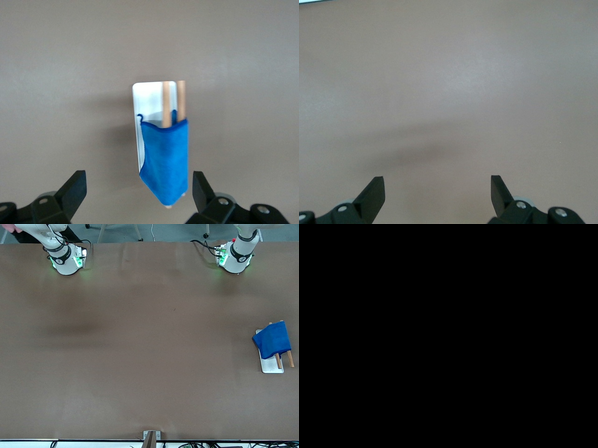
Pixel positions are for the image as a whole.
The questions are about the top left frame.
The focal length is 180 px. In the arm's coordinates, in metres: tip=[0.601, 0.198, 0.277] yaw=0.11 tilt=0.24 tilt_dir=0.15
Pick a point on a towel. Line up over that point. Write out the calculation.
Towel: pixel (165, 161)
Spot straight below the gripper: (118, 131)
Error right in the image ≈ 0.078 m
Error up in the image ≈ -0.041 m
Image right, in the arm's axes = (cos(yaw), sin(yaw)) = (cos(0.11), sin(0.11)) = (0.994, 0.110)
Image up, in the arm's axes = (-sin(yaw), cos(yaw)) = (-0.110, 0.994)
Move = error right × image right + error up × image up = 0.078 × (0.994, 0.110) + (-0.041) × (-0.110, 0.994) = (0.082, -0.032) m
Goal = tip + move = (0.601, 0.198) + (0.082, -0.032) = (0.683, 0.166) m
Length of the move = √(0.082² + (-0.032)²) = 0.088 m
Lined up to begin with (within 0.02 m)? 0.088 ≥ 0.02, so no
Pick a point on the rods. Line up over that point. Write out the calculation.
Rods: pixel (181, 98)
Spot straight below the gripper: (118, 131)
Error right in the image ≈ 0.119 m
Error up in the image ≈ 0.077 m
Image right, in the arm's axes = (cos(yaw), sin(yaw)) = (cos(0.11), sin(0.11)) = (0.994, 0.110)
Image up, in the arm's axes = (-sin(yaw), cos(yaw)) = (-0.110, 0.994)
Move = error right × image right + error up × image up = 0.119 × (0.994, 0.110) + 0.077 × (-0.110, 0.994) = (0.110, 0.090) m
Goal = tip + move = (0.601, 0.198) + (0.110, 0.090) = (0.711, 0.288) m
Length of the move = √(0.110² + 0.090²) = 0.142 m
Lined up to begin with (within 0.02 m)? 0.142 ≥ 0.02, so no
